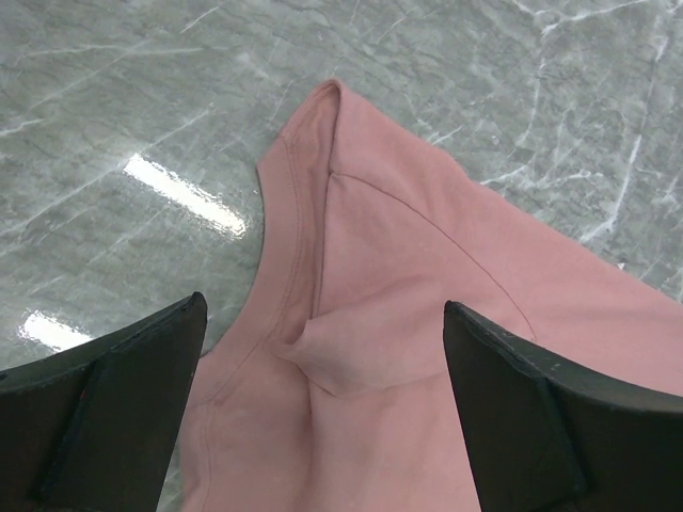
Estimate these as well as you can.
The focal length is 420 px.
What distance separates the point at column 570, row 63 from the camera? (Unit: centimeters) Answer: 37.0 centimeters
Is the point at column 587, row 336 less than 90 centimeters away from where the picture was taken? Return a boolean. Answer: true
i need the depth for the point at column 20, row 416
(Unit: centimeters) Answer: 6.4 centimeters
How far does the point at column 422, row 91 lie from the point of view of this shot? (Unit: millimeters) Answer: 319 millimeters
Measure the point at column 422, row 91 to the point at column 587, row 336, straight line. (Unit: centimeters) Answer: 25.5 centimeters
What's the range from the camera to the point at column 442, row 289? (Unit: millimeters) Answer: 314 millimeters
